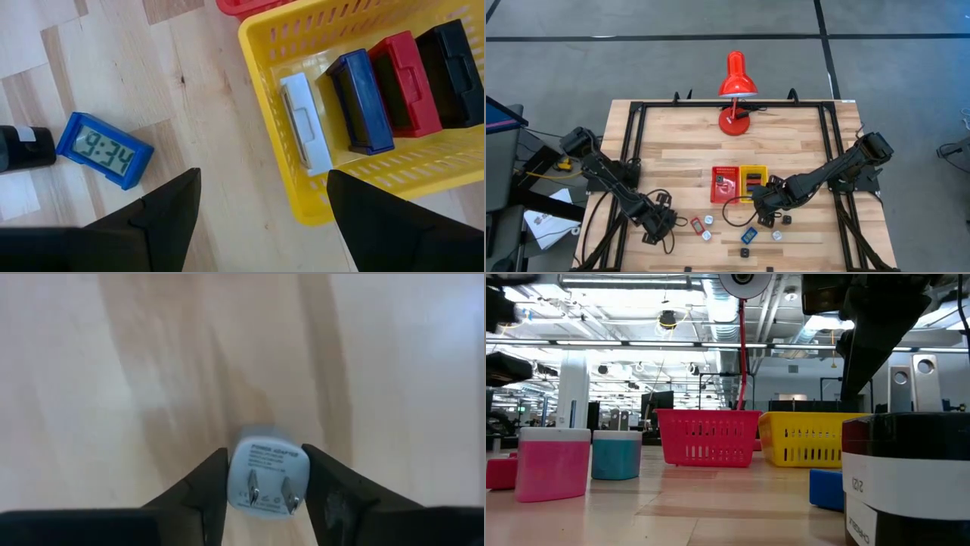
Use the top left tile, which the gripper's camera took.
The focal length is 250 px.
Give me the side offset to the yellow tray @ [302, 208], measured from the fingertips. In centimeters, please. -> right: 2.1
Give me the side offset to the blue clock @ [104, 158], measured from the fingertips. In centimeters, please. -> left: 11.4
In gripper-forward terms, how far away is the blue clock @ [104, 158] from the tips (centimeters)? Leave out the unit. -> 7.0
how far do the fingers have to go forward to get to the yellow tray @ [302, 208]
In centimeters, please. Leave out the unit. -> 1.4
